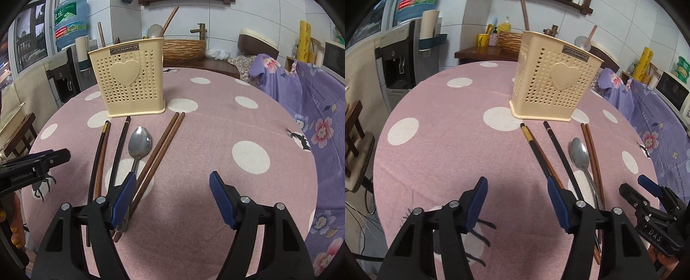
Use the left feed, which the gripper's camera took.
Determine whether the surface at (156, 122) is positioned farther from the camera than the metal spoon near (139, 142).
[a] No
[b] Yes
b

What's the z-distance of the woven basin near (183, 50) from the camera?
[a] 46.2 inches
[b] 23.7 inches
b

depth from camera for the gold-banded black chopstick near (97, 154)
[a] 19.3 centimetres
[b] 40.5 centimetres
a

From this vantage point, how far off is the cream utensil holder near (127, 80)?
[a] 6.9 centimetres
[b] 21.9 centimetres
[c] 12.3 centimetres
b

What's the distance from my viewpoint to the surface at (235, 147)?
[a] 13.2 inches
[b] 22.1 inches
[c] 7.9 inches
c

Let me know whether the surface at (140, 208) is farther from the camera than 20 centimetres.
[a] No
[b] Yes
a

